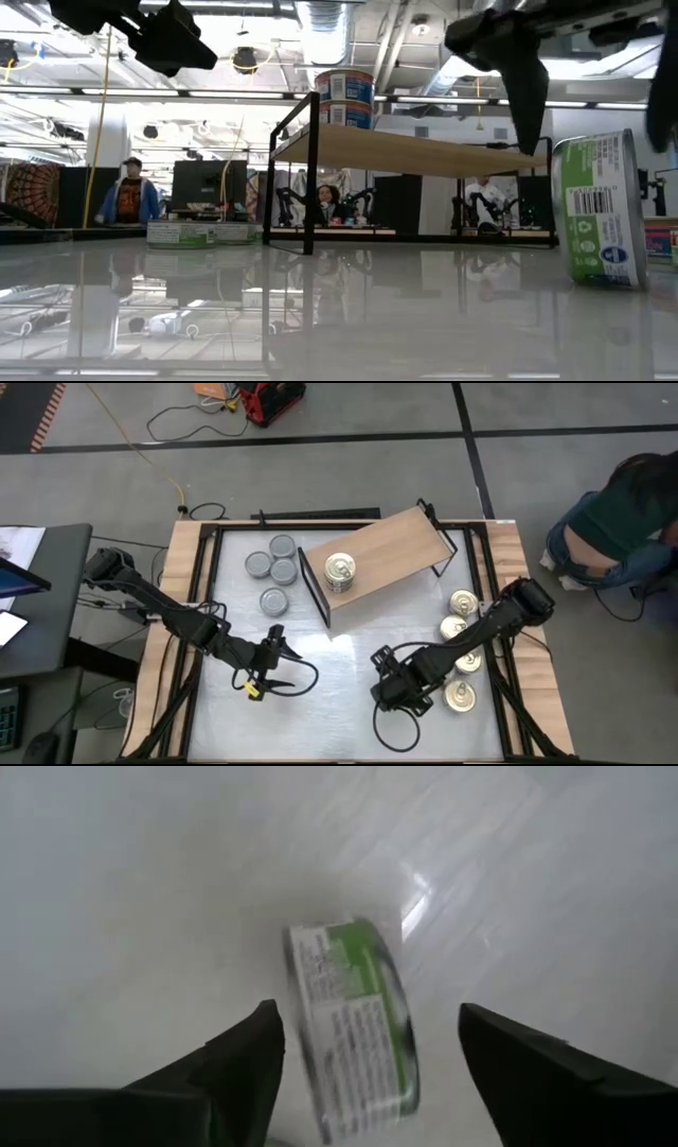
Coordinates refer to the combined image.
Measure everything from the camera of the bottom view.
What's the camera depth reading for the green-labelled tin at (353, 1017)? Along the camera's viewing axis, the green-labelled tin at (353, 1017) is 10.2 cm out.
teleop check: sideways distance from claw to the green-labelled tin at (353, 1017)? To line the gripper up with the green-labelled tin at (353, 1017), it needs to move 0.7 cm to the left.
